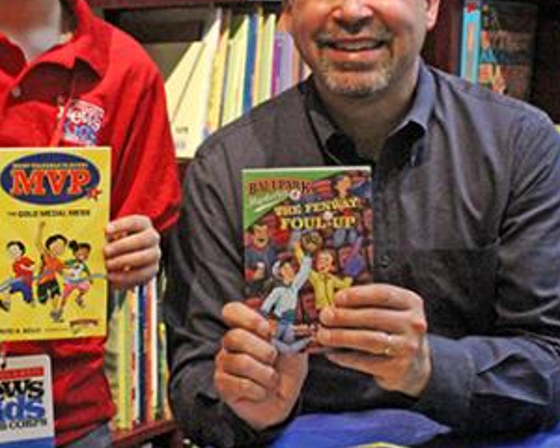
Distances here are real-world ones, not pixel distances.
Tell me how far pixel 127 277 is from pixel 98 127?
22cm

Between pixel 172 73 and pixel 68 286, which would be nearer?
pixel 68 286

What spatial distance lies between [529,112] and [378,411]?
19.9 inches

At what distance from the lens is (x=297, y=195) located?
70.0 inches

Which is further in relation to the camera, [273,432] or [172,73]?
[172,73]

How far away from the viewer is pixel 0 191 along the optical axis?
1867mm

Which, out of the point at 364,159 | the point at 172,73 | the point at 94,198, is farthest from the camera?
the point at 172,73

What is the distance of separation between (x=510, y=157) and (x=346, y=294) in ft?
1.77

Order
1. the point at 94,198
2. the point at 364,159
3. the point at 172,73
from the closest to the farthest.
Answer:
the point at 94,198 < the point at 364,159 < the point at 172,73

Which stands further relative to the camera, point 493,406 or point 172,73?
point 172,73

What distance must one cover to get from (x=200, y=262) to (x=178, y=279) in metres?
0.06

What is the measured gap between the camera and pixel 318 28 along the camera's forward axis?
7.40ft

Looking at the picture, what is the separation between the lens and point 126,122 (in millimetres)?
2127

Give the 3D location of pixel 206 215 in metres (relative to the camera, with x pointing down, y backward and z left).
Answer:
(-0.01, -2.20, 0.10)

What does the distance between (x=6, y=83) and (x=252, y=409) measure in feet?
1.74

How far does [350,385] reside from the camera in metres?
2.17

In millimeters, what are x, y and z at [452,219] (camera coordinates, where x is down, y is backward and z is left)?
(-7, -2227, -244)

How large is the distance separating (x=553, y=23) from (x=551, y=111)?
228 mm

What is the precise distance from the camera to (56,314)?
6.38 ft

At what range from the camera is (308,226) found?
178cm

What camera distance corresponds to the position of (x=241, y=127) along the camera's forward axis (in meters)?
2.32

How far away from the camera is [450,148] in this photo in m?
2.26

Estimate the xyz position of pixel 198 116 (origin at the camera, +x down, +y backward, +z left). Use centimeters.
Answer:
(-24, -344, 18)
